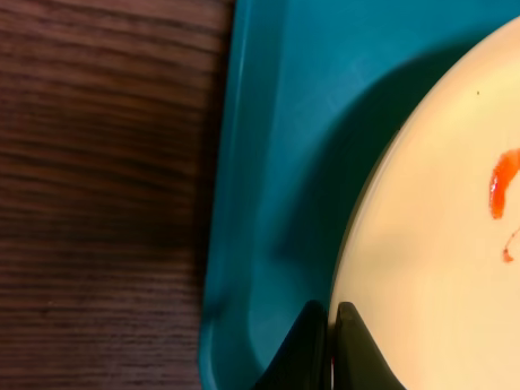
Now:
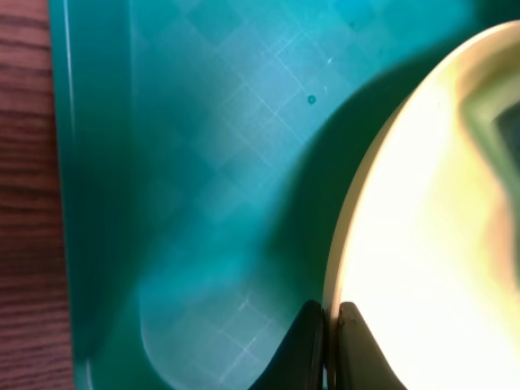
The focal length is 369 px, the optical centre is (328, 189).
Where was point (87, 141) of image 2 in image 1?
[235, 136]
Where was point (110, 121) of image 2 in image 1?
[254, 120]
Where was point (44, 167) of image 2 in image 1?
[192, 155]
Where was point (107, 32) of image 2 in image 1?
[266, 42]
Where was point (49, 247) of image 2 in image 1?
[184, 225]
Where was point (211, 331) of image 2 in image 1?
hidden
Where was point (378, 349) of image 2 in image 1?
on the gripper
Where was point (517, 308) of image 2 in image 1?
out of view
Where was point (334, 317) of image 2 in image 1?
on the gripper
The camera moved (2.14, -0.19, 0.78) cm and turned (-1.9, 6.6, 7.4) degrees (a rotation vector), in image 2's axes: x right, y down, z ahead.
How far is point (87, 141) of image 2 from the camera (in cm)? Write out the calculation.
In image 1: (235, 136)
Lens distortion: small
Without the rotation = (235, 136) rotated by (1.9, -6.6, -7.4) degrees = (181, 137)
Shift in x = 181 - 87 = 94 px
Pixels from centre = 181 - 328 = -147 px
Depth = (focal length * move right - pixels from centre * move ahead) / shift = (369 * 2.14 - (-147) * 0.78) / 94 = (789.66 - (-114.66)) / 94 = 904.32 / 94 = 9.6 cm
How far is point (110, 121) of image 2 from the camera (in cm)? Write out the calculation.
In image 1: (254, 120)
Lens distortion: small
Without the rotation = (254, 120) rotated by (1.9, -6.6, -7.4) degrees = (198, 118)
Shift in x = 198 - 110 = 88 px
Pixels from centre = 198 - 328 = -130 px
Depth = (focal length * move right - pixels from centre * move ahead) / shift = (369 * 2.14 - (-130) * 0.78) / 88 = (789.66 - (-101.4)) / 88 = 891.06 / 88 = 10.1 cm
